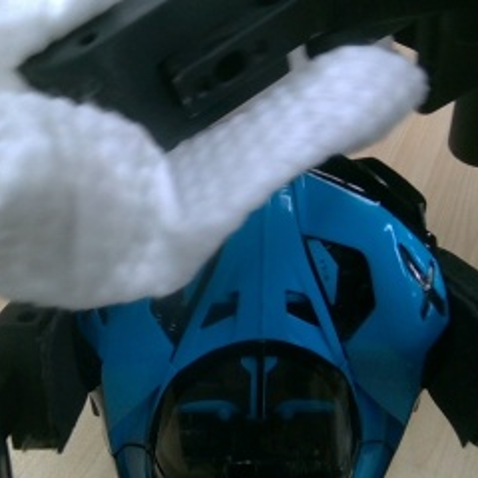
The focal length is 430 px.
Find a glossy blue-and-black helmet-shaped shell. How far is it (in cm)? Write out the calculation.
Location: (263, 363)
Edges: (102, 380), (444, 295)
Apparent size = sqrt((444 - 102)^2 + (380 - 295)^2) = 352 px
Physical size ≈ 5.9 cm
Depth = focal length * physical size / apparent size = 430 * 5.9 / 352 = 7.2 cm
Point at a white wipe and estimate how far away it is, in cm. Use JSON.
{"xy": [26, 194], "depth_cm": 5.8}
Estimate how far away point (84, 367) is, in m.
0.08
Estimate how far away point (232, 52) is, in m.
0.07
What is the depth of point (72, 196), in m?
0.06
